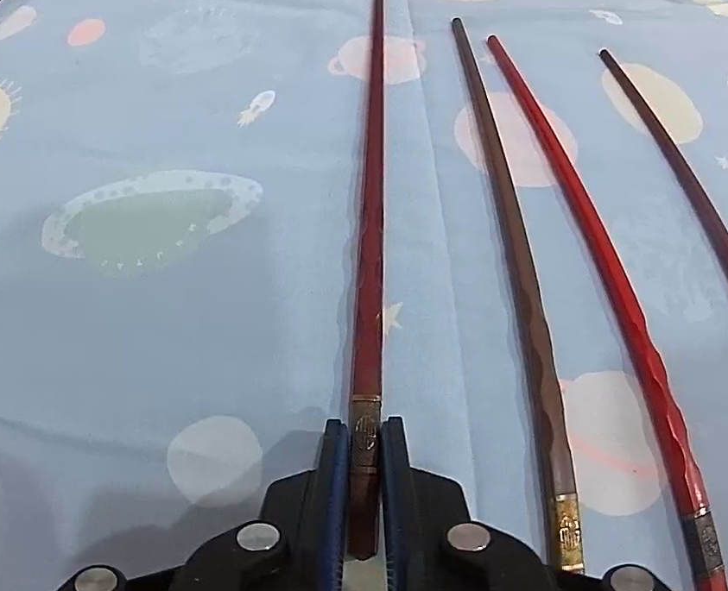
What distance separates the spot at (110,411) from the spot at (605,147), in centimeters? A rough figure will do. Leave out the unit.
19
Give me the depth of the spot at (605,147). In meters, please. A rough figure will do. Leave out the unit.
0.19
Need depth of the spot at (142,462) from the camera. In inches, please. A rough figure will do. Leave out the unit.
5
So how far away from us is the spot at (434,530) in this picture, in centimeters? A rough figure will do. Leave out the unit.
8
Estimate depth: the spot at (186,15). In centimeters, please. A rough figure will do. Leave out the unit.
21
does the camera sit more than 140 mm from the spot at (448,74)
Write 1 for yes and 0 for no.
1
